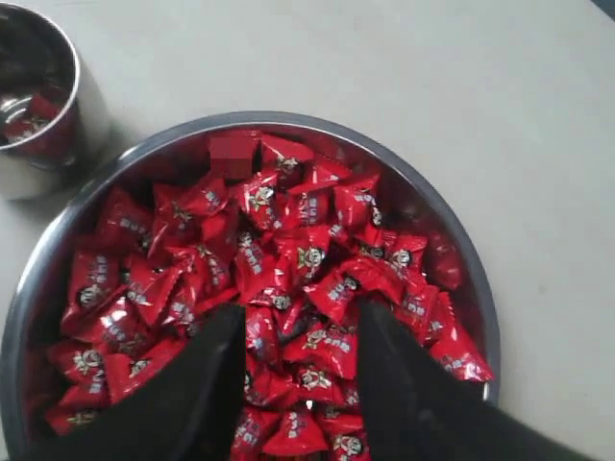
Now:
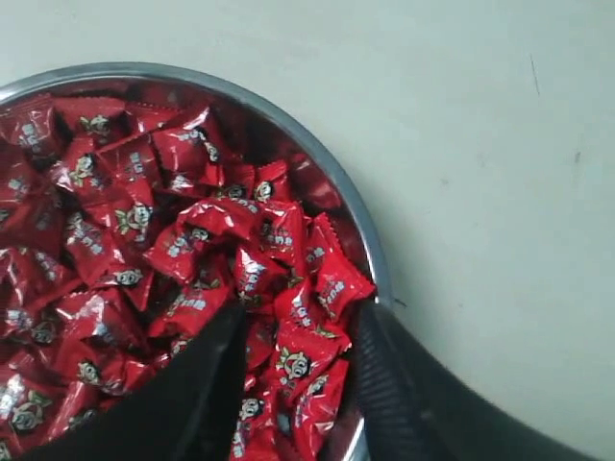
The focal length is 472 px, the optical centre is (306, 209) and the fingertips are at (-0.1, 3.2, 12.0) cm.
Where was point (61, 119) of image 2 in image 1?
[260, 151]
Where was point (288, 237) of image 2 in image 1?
[421, 307]
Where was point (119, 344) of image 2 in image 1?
[265, 360]
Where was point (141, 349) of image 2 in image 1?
[278, 369]
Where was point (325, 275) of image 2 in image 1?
[442, 348]
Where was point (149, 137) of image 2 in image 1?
[331, 190]
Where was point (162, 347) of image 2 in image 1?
[290, 371]
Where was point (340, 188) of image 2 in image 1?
[474, 279]
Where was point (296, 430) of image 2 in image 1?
out of view
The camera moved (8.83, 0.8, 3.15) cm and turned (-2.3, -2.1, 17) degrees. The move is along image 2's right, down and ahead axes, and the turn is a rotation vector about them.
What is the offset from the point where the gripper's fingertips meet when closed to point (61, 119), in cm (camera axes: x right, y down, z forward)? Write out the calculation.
In image 1: (260, 151)
Lens distortion: small
Without the rotation = (260, 151) rotated by (2.3, 2.1, -17) degrees = (259, 146)
Shift in x = 259 - 61 = 198 px
Pixels from centre = 259 - 306 = -47 px
Depth = (focal length * move right - pixels from centre * move ahead) / shift = (472 * 8.83 - (-47) * 3.15) / 198 = (4167.76 - (-148.05)) / 198 = 4315.81 / 198 = 21.8 cm
Right of the camera = (x - centre x) * depth / focal length = (61 - 306) * 21.8 / 472 = -11.3 cm
Down from the camera = (y - centre y) * depth / focal length = (119 - 209) * 21.8 / 472 = -4.2 cm
From the fingertips = (right, down, depth) - fingertips = (-11.3, -4.2, 21.8) - (-0.1, 3.2, 12.0) = (-11.2, -7.4, 9.8) cm
Between the fingers? no
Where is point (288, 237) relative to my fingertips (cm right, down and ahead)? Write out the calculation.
In image 1: (421, 307)
Lens distortion: small
Without the rotation = (421, 307) rotated by (2.3, 2.1, -17) degrees = (460, 248)
Shift in x = 460 - 288 = 172 px
Pixels from centre = 460 - 306 = 154 px
Depth = (focal length * move right - pixels from centre * move ahead) / shift = (472 * 8.83 - 154 * 3.15) / 172 = (4167.76 - 485.1) / 172 = 3682.66 / 172 = 21.4 cm
Right of the camera = (x - centre x) * depth / focal length = (288 - 306) * 21.4 / 472 = -0.8 cm
Down from the camera = (y - centre y) * depth / focal length = (237 - 209) * 21.4 / 472 = 1.3 cm
From the fingertips = (right, down, depth) - fingertips = (-0.8, 1.3, 21.4) - (-0.1, 3.2, 12.0) = (-0.7, -1.9, 9.4) cm
Between the fingers? no
